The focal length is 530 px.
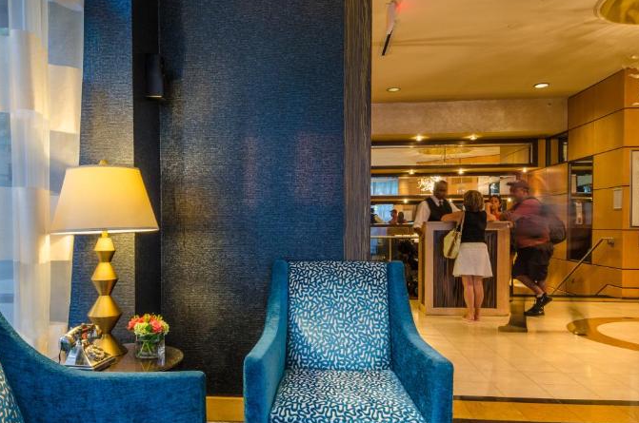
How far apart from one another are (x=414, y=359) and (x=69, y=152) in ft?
5.76

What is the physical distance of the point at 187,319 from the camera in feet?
9.50

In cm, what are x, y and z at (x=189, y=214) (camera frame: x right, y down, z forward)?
(-73, 2, 292)

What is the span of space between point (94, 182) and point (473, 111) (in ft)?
25.5

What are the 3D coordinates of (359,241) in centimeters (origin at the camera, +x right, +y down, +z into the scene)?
(22, 17, 298)

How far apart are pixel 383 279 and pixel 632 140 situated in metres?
6.29

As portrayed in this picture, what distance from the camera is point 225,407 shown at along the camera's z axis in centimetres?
284

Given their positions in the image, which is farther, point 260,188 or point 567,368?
point 567,368

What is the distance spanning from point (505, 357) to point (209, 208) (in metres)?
2.85

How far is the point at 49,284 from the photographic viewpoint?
2.12 metres

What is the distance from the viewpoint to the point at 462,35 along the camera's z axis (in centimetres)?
588

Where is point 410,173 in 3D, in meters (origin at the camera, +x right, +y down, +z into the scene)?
(1.59, -0.65, 9.54)

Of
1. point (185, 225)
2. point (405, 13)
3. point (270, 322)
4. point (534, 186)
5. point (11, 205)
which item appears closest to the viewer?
point (11, 205)

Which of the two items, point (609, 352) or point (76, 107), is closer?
point (76, 107)

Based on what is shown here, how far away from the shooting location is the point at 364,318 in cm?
249

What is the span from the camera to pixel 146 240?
8.83 feet

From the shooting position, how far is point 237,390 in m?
2.88

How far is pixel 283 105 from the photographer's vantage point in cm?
295

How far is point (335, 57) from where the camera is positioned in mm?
2970

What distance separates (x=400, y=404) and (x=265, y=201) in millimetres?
1372

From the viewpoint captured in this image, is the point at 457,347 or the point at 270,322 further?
the point at 457,347

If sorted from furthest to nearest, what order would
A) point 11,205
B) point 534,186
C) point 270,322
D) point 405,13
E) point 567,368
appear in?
point 534,186
point 405,13
point 567,368
point 270,322
point 11,205

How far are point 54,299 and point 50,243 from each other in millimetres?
251
